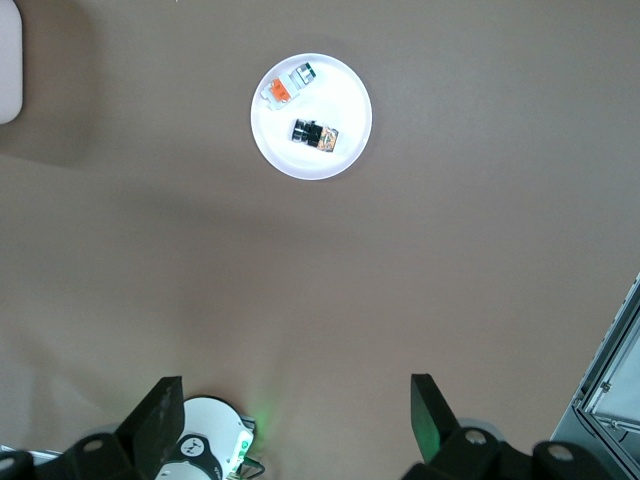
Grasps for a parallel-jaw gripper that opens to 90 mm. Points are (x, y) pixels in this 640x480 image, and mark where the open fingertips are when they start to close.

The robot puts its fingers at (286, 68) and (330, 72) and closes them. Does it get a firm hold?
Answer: No

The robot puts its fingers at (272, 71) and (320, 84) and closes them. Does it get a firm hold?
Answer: No

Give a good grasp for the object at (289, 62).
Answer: [[294, 51], [298, 104]]

